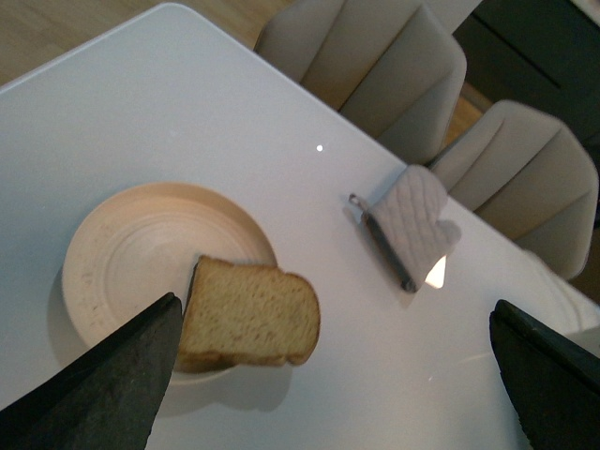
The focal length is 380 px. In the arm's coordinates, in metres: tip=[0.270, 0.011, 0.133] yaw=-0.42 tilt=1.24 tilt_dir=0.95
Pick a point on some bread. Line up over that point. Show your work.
Bread: pixel (248, 316)
Where the gripper would land: (124, 448)
Gap right in the picture ≈ 0.079 m
Gap up in the picture ≈ 0.119 m
Picture right, in the arm's axes = (cos(yaw), sin(yaw)) = (cos(-0.42), sin(-0.42)) = (0.913, -0.408)
Picture up, in the arm's axes = (-sin(yaw), cos(yaw)) = (0.408, 0.913)
Move = gap right × picture right + gap up × picture up = 0.079 × (0.913, -0.408) + 0.119 × (0.408, 0.913) = (0.121, 0.076) m
Goal = tip + move = (0.270, 0.011) + (0.121, 0.076) = (0.391, 0.087) m
Distance to move = √(0.121² + 0.076²) = 0.143 m
Lined up before moving (within 0.02 m)? 0.143 ≥ 0.02, so no
